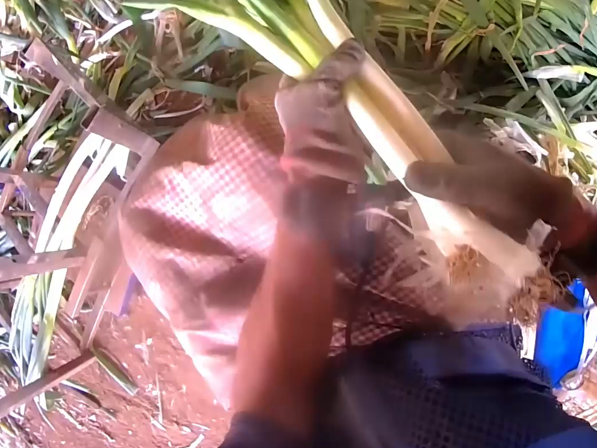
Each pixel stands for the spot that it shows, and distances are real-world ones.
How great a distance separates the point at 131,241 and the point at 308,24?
1.083ft

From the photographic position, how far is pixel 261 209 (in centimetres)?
35.8

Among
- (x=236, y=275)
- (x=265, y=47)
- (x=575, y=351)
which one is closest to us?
(x=265, y=47)

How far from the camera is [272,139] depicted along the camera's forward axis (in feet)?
1.166

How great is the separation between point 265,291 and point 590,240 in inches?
10.72

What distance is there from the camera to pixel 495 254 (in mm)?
209

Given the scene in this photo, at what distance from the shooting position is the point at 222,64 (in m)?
0.816

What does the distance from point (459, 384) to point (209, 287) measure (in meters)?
0.284

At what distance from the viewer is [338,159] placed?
28.3 centimetres

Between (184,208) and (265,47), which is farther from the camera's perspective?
(184,208)

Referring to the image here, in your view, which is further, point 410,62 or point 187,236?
point 410,62

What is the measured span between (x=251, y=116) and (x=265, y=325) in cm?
21.1

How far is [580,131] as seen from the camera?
0.698m

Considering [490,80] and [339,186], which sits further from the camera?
[490,80]

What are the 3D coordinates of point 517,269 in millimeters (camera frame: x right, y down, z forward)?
(142, 34, 198)

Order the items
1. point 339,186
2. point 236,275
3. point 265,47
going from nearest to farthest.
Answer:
point 339,186
point 265,47
point 236,275

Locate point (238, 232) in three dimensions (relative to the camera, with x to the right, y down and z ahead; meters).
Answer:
(-0.068, 0.010, 0.389)

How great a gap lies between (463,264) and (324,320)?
122mm

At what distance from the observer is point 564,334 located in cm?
60.2

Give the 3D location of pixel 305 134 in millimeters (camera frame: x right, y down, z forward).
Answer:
(5, -72, 278)

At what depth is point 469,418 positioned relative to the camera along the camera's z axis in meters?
0.189

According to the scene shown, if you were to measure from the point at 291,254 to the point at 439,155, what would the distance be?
143 mm

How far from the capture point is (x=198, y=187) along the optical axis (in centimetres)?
38.0
